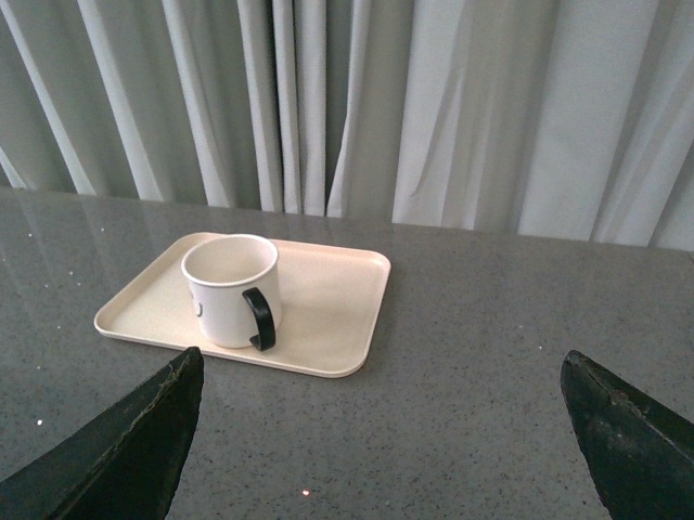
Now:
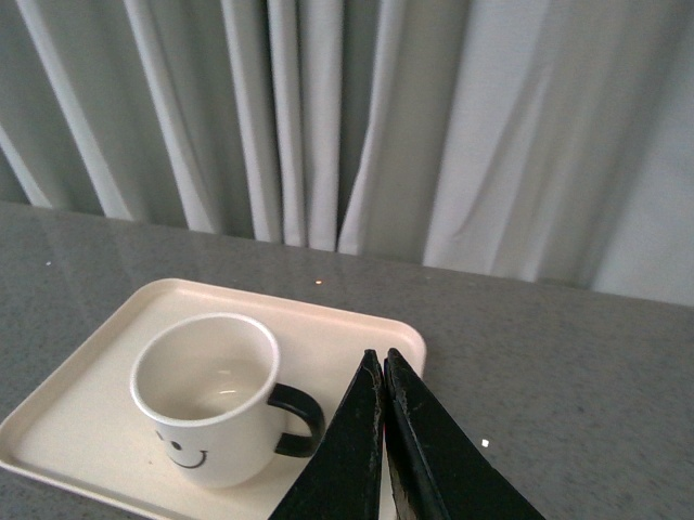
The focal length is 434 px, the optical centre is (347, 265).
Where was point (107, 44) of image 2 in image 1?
[151, 63]
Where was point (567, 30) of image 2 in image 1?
[471, 44]
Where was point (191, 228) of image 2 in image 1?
[210, 204]
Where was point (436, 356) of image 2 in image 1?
[399, 273]
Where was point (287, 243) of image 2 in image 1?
[287, 211]
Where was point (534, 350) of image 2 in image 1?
[469, 268]
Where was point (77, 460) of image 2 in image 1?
[154, 331]
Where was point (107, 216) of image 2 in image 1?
[142, 198]
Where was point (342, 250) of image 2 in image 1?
[329, 214]
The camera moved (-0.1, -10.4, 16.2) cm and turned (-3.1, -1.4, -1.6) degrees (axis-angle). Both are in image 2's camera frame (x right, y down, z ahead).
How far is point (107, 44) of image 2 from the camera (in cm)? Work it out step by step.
Match in image 1: (151, 63)
Lens distortion: small
Without the rotation = (151, 63) rotated by (3.1, 1.4, 1.6) degrees = (165, 31)
Parallax in x = 165 − 107 = 58 px
Pixels from centre = 165 − 347 = -182 px
Depth = (focal length × move right − pixels from centre × move ahead) / parallax = (434 × (-0.1) − (-182) × 16.2) / 58 = (-43.4 − (-2948.4)) / 58 = 2905 / 58 = 50.1 cm
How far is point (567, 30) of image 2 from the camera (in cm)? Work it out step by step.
Match in image 1: (471, 44)
Lens distortion: small
Without the rotation = (471, 44) rotated by (3.1, 1.4, 1.6) degrees = (493, 16)
Parallax in x = 493 − 567 = -74 px
Pixels from centre = 493 − 347 = 146 px
Depth = (focal length × move right − pixels from centre × move ahead) / parallax = (434 × (-0.1) − 146 × 16.2) / (-74) = (-43.4 − 2365.2) / (-74) = -2408.6 / (-74) = 32.5 cm
